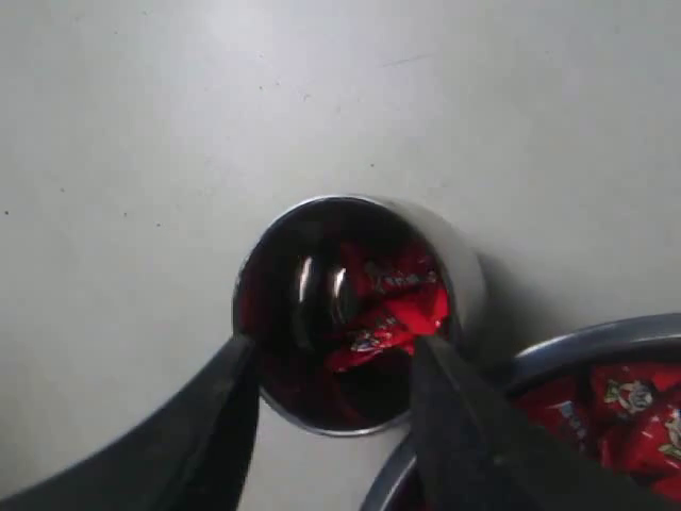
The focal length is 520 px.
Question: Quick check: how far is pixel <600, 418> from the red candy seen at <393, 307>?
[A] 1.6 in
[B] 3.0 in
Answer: B

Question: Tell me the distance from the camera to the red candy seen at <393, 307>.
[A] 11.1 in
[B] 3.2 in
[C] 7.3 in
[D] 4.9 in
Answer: C

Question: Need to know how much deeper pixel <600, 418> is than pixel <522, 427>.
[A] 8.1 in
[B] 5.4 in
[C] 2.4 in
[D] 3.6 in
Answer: D

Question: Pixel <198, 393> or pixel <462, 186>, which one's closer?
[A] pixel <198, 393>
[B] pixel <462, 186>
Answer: A

